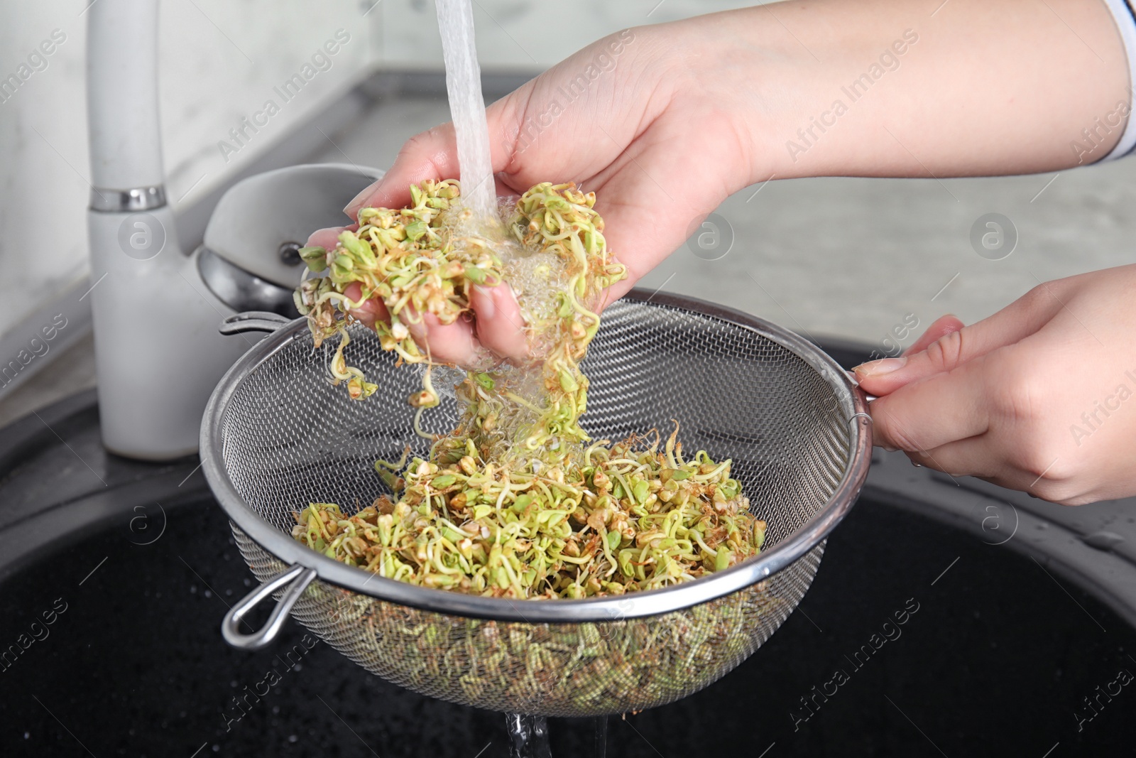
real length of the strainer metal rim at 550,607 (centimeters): 19.9
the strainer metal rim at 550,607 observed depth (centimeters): 46.1
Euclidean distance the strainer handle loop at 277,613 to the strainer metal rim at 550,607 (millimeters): 81
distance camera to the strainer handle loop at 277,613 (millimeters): 451
